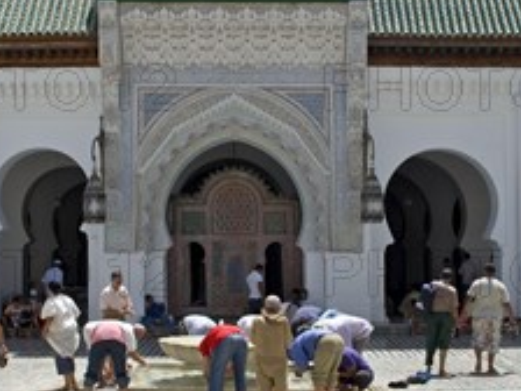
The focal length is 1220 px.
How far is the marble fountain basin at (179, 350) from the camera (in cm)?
829.3
